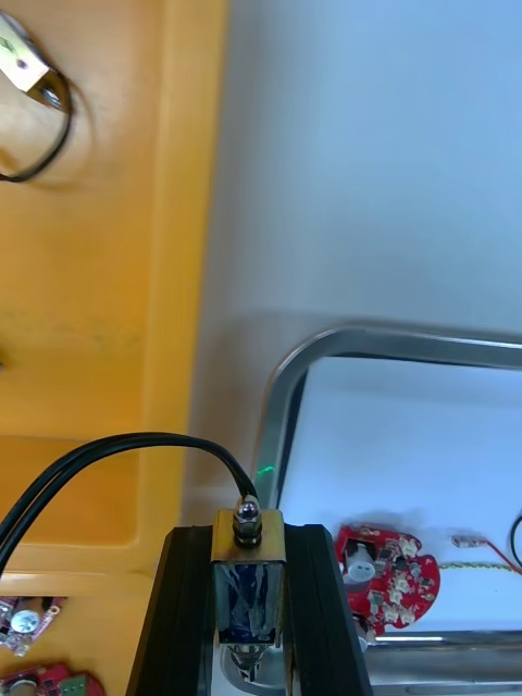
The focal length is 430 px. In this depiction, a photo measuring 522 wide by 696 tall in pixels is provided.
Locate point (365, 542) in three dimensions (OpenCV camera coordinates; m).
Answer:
(0.071, 0.126, 0.262)

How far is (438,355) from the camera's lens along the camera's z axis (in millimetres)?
200

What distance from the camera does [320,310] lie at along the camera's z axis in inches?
8.56

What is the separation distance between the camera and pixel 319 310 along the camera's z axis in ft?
0.71

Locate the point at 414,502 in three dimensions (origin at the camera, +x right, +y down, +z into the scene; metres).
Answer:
(0.102, 0.103, 0.265)

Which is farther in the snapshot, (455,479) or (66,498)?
(455,479)

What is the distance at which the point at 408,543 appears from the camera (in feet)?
0.85

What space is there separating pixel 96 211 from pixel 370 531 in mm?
237

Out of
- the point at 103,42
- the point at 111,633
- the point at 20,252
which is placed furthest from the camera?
the point at 111,633

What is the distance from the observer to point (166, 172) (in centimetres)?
12.6

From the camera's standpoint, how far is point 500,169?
0.20 m

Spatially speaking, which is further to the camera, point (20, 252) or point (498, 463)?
point (498, 463)

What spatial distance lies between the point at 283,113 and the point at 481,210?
0.351 feet

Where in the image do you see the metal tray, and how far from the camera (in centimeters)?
(413, 342), 19.7 centimeters

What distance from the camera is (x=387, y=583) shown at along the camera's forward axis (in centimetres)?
27.2

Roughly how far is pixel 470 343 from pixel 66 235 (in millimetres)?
191

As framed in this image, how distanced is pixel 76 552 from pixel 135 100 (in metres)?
0.19

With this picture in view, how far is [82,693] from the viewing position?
0.937 ft
